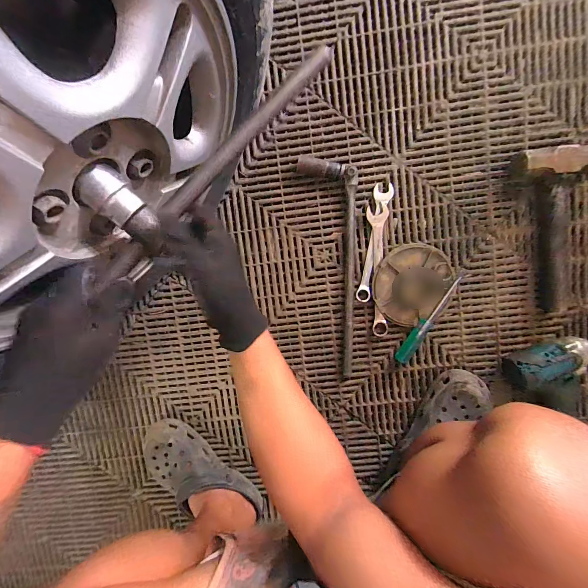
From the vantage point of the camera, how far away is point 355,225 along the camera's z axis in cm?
54.9

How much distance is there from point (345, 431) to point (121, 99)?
583 mm

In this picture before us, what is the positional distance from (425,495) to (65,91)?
392 millimetres

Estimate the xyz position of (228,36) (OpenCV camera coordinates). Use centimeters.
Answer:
(-6.4, -25.1, 30.6)

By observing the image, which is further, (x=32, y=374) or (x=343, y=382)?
(x=343, y=382)

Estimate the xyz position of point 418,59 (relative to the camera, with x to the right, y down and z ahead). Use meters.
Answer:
(0.199, -0.375, 0.504)

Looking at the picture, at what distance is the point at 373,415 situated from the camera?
589 mm

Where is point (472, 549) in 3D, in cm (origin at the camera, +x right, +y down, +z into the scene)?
(11.7, 16.8, 20.8)

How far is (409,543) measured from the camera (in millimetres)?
250

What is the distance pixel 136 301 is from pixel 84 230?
28.0cm

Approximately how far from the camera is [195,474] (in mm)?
545

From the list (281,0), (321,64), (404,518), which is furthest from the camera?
(281,0)

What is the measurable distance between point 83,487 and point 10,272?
1.829 ft

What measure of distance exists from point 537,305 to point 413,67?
44.7cm

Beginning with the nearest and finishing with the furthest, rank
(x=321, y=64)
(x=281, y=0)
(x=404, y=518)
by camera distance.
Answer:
1. (x=404, y=518)
2. (x=321, y=64)
3. (x=281, y=0)

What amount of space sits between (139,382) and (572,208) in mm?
813

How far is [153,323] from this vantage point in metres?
0.591

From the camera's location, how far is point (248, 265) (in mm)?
571

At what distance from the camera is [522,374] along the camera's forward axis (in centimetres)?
50.8

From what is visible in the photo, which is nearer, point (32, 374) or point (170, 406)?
point (32, 374)

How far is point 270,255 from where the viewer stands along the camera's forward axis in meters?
0.566

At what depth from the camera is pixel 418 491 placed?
0.256 m
